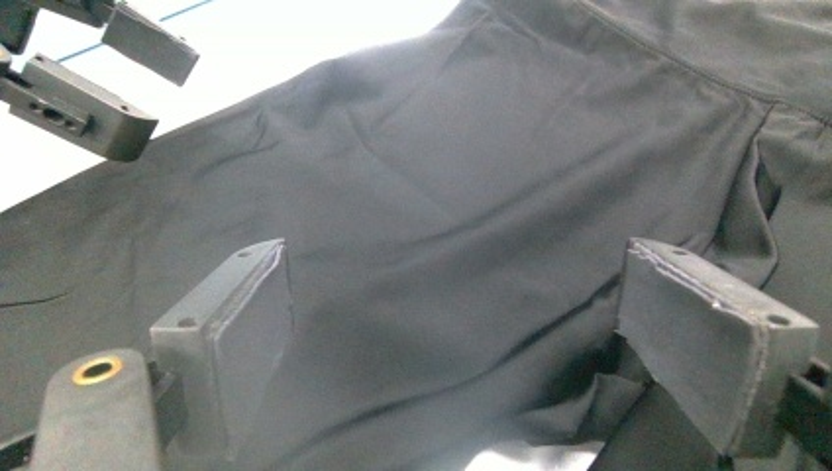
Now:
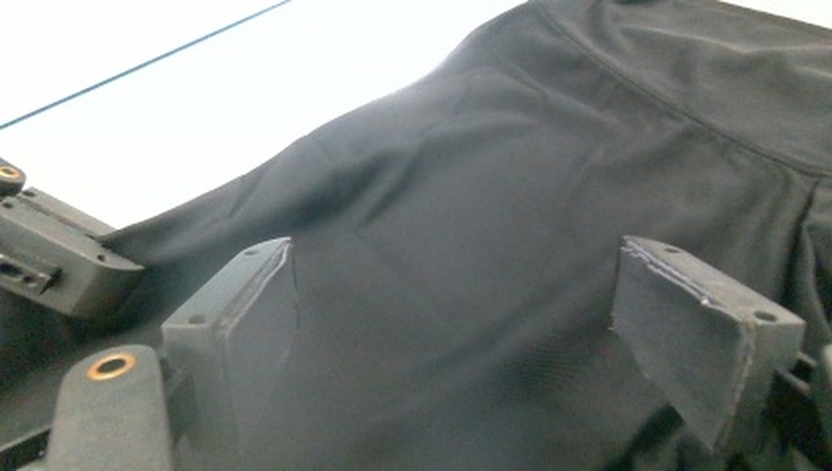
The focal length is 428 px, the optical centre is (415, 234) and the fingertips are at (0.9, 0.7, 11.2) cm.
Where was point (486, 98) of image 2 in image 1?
[483, 43]
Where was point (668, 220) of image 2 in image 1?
[639, 138]
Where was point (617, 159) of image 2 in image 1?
[599, 92]
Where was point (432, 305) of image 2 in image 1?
[431, 199]
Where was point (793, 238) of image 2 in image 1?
[745, 150]
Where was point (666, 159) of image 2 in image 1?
[642, 91]
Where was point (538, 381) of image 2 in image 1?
[520, 254]
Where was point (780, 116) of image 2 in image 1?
[747, 56]
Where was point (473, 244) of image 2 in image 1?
[468, 155]
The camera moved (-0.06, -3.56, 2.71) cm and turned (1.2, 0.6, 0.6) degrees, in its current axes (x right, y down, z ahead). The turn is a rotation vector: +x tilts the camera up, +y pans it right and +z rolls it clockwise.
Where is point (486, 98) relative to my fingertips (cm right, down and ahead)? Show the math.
In image 1: (483, 43)
Lens distortion: small
Without the rotation = (483, 43) rotated by (-1.2, -0.6, -0.6) degrees = (476, 53)
Shift in y = 53 − 98 = -45 px
Pixels from centre = 53 − 234 = -181 px
Depth = (focal length × move down − pixels from centre × move ahead) ÷ shift = (428 × (-3.56) − (-181) × 2.71) ÷ (-45) = (-1523.68 − (-490.51)) ÷ (-45) = -1033.17 ÷ (-45) = 23.0 cm
Right of the camera = (x − centre x) × depth ÷ focal length = (486 − 415) × 23.0 ÷ 428 = 3.8 cm
Down from the camera = (y − centre y) × depth ÷ focal length = (98 − 234) × 23.0 ÷ 428 = -7.3 cm
Offset = (right, down, depth) − fingertips = (3.8, -7.3, 23.0) − (0.9, 0.7, 11.2) = (2.9, -8.0, 11.8) cm
If I closed now, would that point be between the fingertips? no
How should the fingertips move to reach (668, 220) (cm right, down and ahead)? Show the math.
In image 1: (639, 138)
Lens distortion: small
Without the rotation = (639, 138) rotated by (-1.2, -0.6, -0.6) degrees = (631, 146)
Shift in y = 146 − 220 = -74 px
Pixels from centre = 146 − 234 = -88 px
Depth = (focal length × move down − pixels from centre × move ahead) ÷ shift = (428 × (-3.56) − (-88) × 2.71) ÷ (-74) = (-1523.68 − (-238.48)) ÷ (-74) = -1285.2 ÷ (-74) = 17.4 cm
Right of the camera = (x − centre x) × depth ÷ focal length = (668 − 415) × 17.4 ÷ 428 = 10.3 cm
Down from the camera = (y − centre y) × depth ÷ focal length = (220 − 234) × 17.4 ÷ 428 = -0.6 cm
Offset = (right, down, depth) − fingertips = (10.3, -0.6, 17.4) − (0.9, 0.7, 11.2) = (9.4, -1.3, 6.2) cm
If I closed now, would that point be between the fingertips? no
